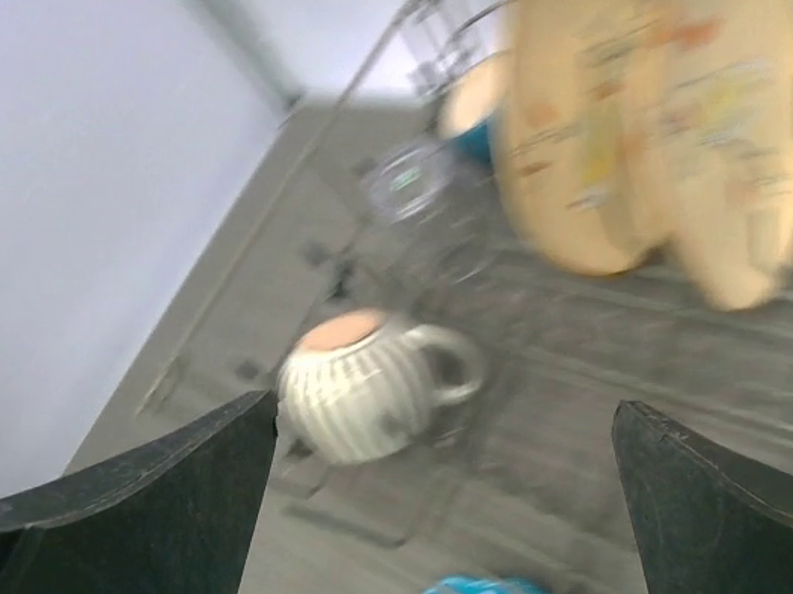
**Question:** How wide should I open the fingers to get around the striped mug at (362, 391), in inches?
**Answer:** roughly 4.5 inches

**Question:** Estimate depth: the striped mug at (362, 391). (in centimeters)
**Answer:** I'd estimate 35.7 centimeters.

